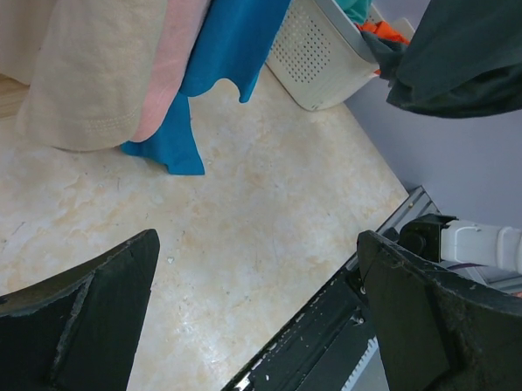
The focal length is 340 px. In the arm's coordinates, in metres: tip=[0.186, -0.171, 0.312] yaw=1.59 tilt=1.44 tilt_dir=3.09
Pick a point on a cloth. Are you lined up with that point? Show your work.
Cloth: at (245, 17)
Where the gripper would land if it went straight down: (127, 337)
Offset right in the image ≈ 0.002 m
Offset up in the image ≈ 0.214 m
Image right, in the arm's axes = (cos(yaw), sin(yaw)) = (cos(1.59), sin(1.59)) = (-0.019, 1.000)
Image up, in the arm's axes = (-sin(yaw), cos(yaw)) = (-1.000, -0.019)
Move = offset right × image right + offset up × image up = 0.002 × (-0.019, 1.000) + 0.214 × (-1.000, -0.019) = (-0.214, -0.002) m
New position = tip + move = (0.186, -0.171) + (-0.214, -0.002) = (-0.028, -0.173) m
Length of the move = √((-0.214)² + (-0.002)²) = 0.214 m
Lined up (within 0.02 m)? 0.214 ≥ 0.02, so no
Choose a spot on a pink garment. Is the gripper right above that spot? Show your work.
Pink garment: at (188, 0)
Where the gripper would land if it went straight down: (127, 337)
Offset right in the image ≈ -0.049 m (measured parallel to the ground, though from here the point appears right of the landing spot)
Offset up in the image ≈ 0.165 m
Image right, in the arm's axes = (cos(yaw), sin(yaw)) = (cos(1.59), sin(1.59)) = (-0.019, 1.000)
Image up, in the arm's axes = (-sin(yaw), cos(yaw)) = (-1.000, -0.019)
Move = offset right × image right + offset up × image up = -0.049 × (-0.019, 1.000) + 0.165 × (-1.000, -0.019) = (-0.164, -0.052) m
New position = tip + move = (0.186, -0.171) + (-0.164, -0.052) = (0.022, -0.223) m
Length of the move = √((-0.164)² + (-0.052)²) = 0.172 m
Lined up (within 0.02 m)? 0.172 ≥ 0.02, so no
